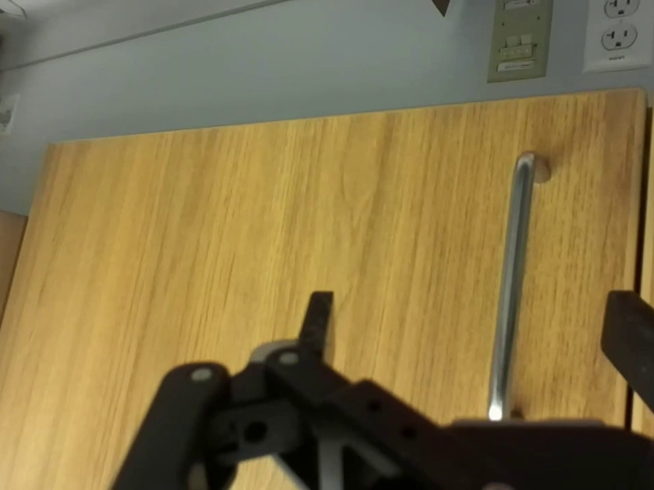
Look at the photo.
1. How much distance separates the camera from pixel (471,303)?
The camera is separated from pixel (471,303) by 8.8 in.
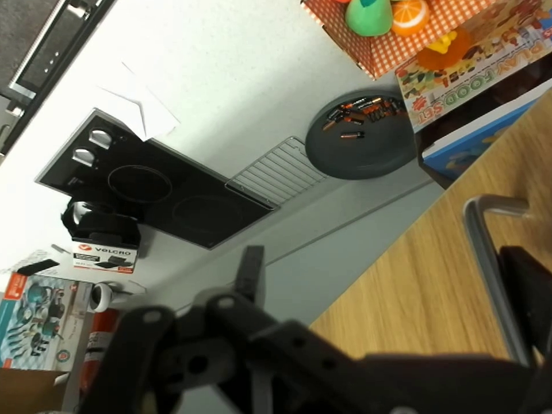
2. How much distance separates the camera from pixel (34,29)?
The camera is separated from pixel (34,29) by 71.5 in.
